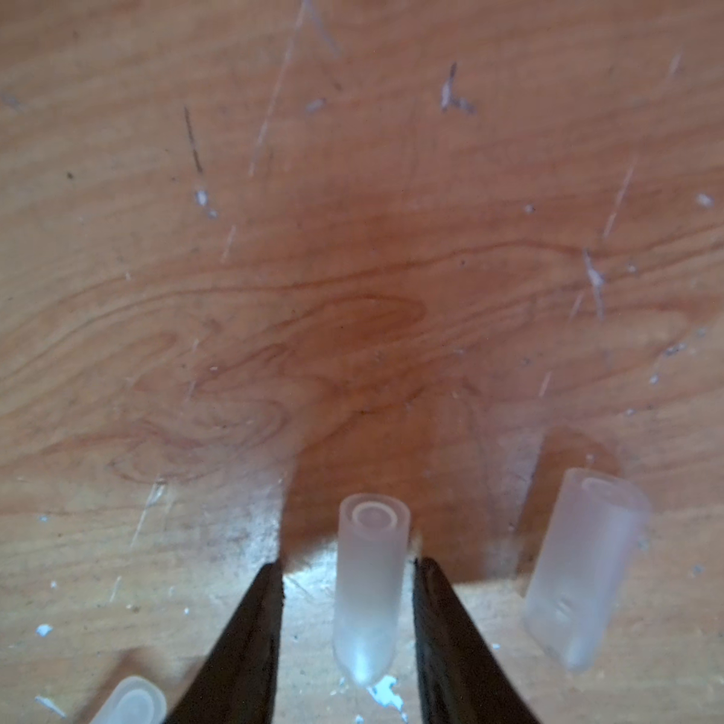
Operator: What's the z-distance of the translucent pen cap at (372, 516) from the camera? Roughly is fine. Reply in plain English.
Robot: Looking through the camera, the translucent pen cap at (372, 516) is about 9 cm away.
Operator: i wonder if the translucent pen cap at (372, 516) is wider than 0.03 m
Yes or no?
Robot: No.
